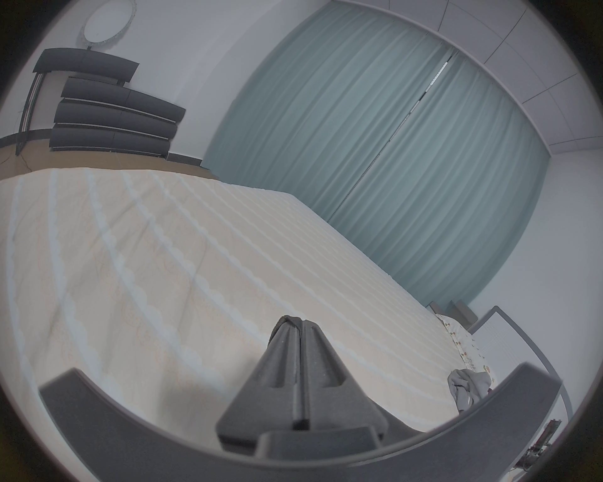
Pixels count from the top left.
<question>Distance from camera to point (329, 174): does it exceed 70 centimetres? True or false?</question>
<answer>true</answer>
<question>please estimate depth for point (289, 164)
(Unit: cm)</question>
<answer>About 139.7 centimetres.</answer>
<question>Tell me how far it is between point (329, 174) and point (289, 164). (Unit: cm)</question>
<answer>My estimate is 37.8 centimetres.</answer>
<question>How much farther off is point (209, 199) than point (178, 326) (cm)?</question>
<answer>Around 24.1 centimetres deeper.</answer>
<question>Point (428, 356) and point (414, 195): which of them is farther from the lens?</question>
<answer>Point (414, 195).</answer>
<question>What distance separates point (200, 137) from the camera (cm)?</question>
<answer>It's about 145.5 centimetres away.</answer>
